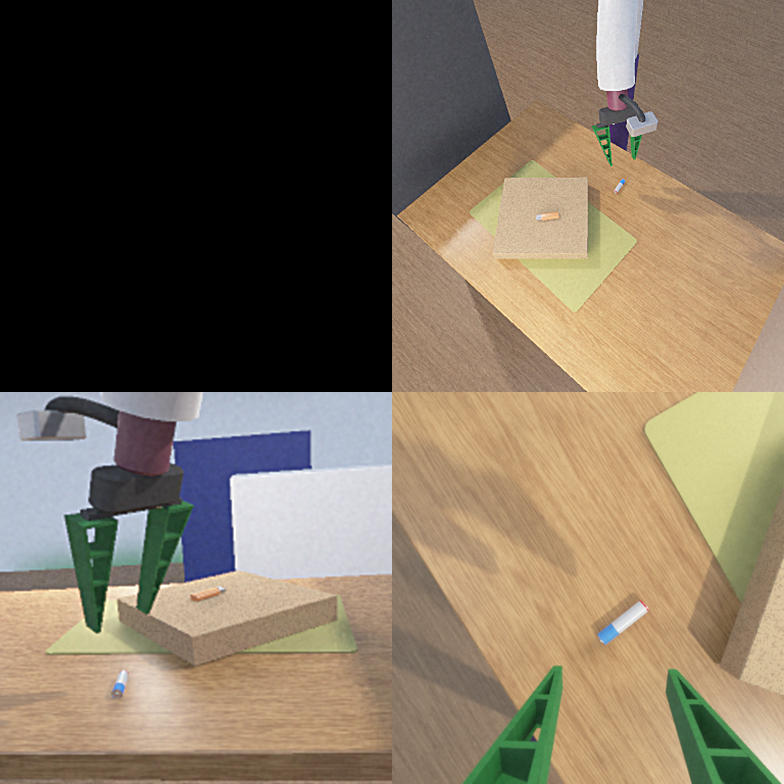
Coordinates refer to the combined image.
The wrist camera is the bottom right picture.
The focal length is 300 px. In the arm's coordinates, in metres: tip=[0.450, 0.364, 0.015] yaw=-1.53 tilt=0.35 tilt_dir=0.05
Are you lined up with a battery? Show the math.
Battery: at (623, 622)
Going straight down, the gripper lands at: (609, 648)
Offset right in the picture ~ 0.010 m
Offset up in the picture ~ 0.023 m
Picture right, in the arm's axes = (cos(yaw), sin(yaw)) = (cos(-1.53), sin(-1.53)) = (0.041, -0.999)
Picture up, in the arm's axes = (-sin(yaw), cos(yaw)) = (0.999, 0.041)
Move = offset right * picture right + offset up * picture up = 0.010 * (0.041, -0.999) + 0.023 * (0.999, 0.041) = (0.023, -0.009) m
Goal = tip + move = (0.450, 0.364) + (0.023, -0.009) = (0.473, 0.355) m
Length of the move = sqrt(0.023**2 + (-0.009)**2) = 0.025 m
Lined up (within 0.02 m)? 0.025 >= 0.02, so no
